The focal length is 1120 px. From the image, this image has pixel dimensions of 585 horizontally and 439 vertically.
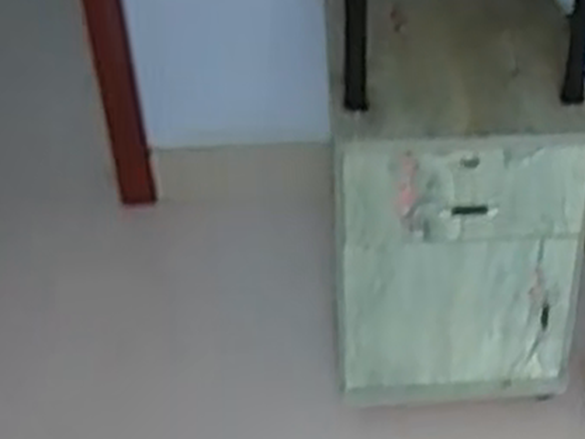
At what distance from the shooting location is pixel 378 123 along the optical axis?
1.23 meters

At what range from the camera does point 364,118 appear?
1234 millimetres

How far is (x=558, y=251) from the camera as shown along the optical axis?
4.260 feet

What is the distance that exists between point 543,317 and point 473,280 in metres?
0.11

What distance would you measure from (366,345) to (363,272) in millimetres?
137

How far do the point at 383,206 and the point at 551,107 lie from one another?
22.3 centimetres

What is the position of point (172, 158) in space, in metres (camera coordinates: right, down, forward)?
(-0.194, -0.103, 1.933)

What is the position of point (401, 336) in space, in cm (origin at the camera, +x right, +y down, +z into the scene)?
(13.9, 14.9, 142.5)

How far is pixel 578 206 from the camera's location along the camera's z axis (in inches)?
49.31

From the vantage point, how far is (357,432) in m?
1.99

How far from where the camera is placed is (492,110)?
1.27 meters

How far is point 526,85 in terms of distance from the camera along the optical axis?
126.3 cm

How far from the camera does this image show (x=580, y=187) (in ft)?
4.00

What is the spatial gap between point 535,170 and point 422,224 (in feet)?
0.49

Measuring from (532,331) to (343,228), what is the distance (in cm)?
28.4

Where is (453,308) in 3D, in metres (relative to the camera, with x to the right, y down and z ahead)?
(0.200, 0.111, 1.383)

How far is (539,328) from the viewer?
54.65 inches
